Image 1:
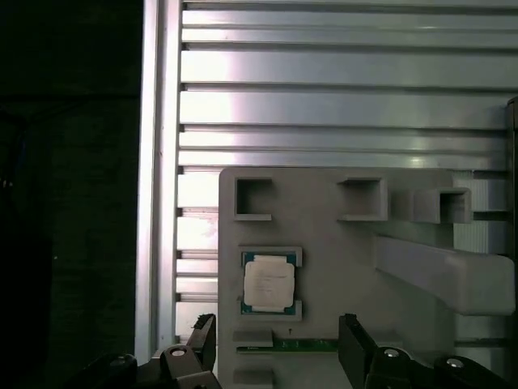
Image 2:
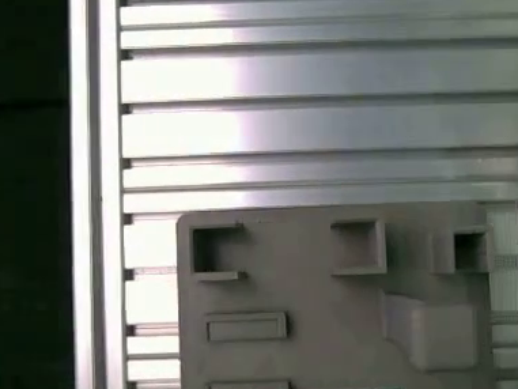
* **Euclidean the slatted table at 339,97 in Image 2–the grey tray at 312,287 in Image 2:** 138 millimetres
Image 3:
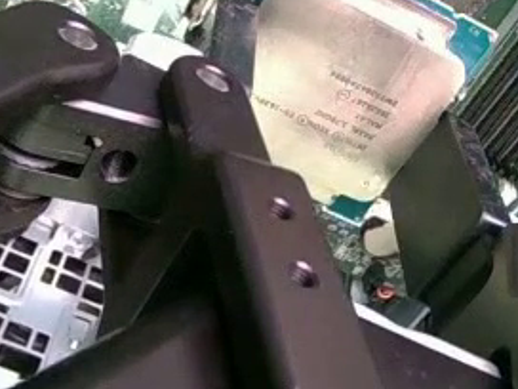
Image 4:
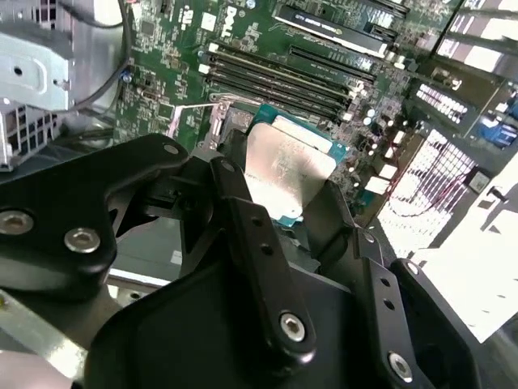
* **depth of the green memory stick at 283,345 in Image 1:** 279 millimetres
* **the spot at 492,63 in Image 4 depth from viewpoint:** 327 millimetres
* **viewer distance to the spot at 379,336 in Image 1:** 283 millimetres
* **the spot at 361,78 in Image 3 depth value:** 144 millimetres
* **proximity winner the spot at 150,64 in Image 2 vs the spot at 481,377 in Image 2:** The spot at 481,377 in Image 2
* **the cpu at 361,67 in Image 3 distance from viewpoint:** 143 millimetres
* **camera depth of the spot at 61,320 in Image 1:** 1125 millimetres
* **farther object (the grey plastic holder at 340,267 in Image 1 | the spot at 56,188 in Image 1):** The spot at 56,188 in Image 1
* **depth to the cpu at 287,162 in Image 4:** 146 millimetres
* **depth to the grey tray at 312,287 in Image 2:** 370 millimetres
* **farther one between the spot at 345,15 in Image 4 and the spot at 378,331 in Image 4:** The spot at 345,15 in Image 4
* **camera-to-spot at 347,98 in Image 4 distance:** 324 millimetres
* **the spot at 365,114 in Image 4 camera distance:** 337 millimetres
